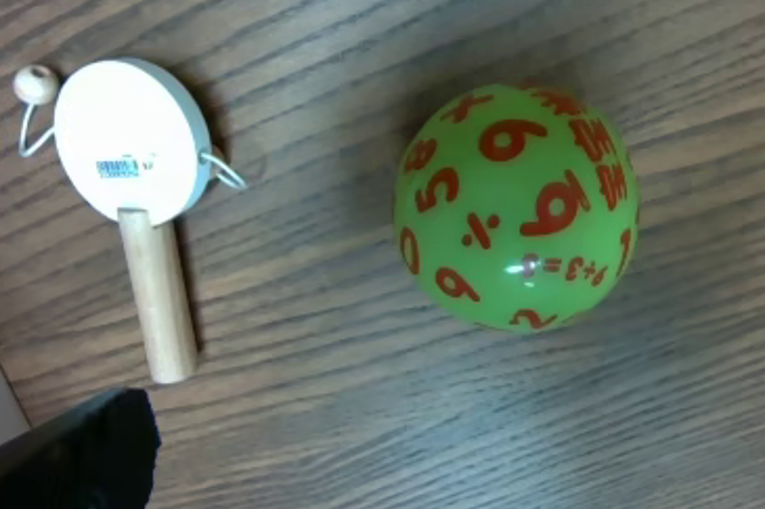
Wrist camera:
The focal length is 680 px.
Prompt: Which one is less far from the gripper tips: the wooden handle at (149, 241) or the green numbered ball?
Response: The green numbered ball.

